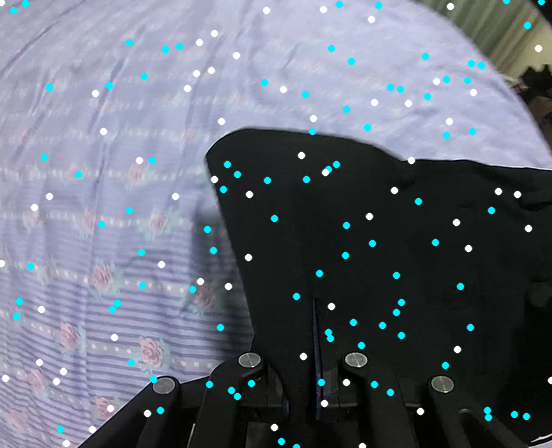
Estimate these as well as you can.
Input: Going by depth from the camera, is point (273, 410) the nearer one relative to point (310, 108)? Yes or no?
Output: yes
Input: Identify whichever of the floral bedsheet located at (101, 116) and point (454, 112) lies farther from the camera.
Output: That's point (454, 112).
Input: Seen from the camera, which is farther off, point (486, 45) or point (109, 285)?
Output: It's point (486, 45).
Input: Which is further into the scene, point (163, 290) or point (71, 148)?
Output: Point (71, 148).
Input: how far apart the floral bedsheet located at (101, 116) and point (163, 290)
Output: That's roughly 237 millimeters.
